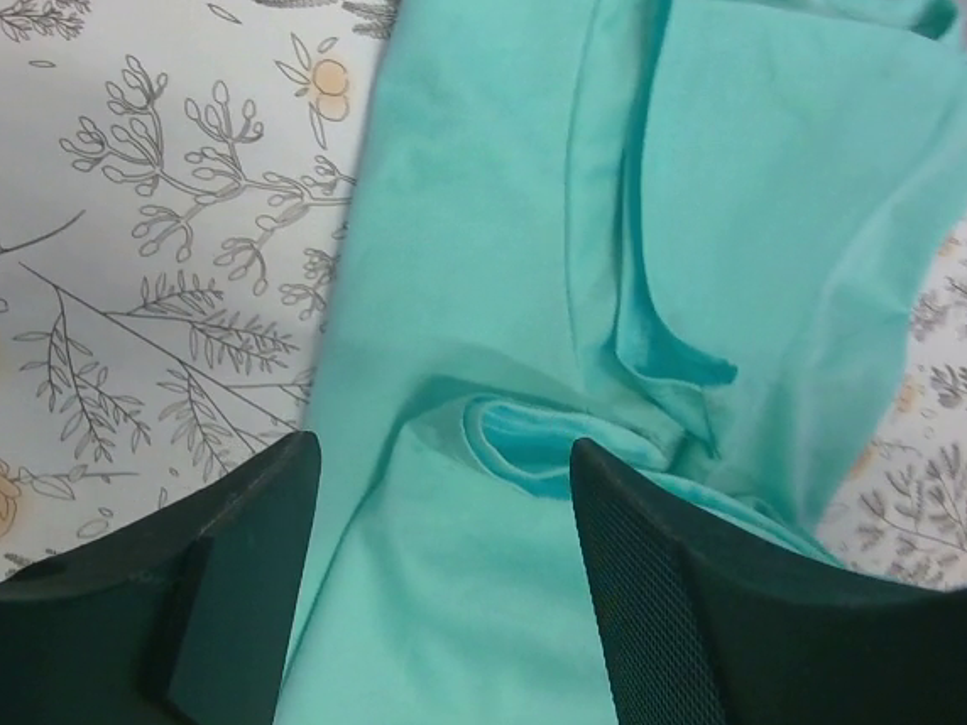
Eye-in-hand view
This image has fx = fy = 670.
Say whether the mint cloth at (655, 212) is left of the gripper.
no
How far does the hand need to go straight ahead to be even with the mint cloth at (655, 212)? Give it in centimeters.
11.4 centimeters
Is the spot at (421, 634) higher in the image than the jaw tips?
no
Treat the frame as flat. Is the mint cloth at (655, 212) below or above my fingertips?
above
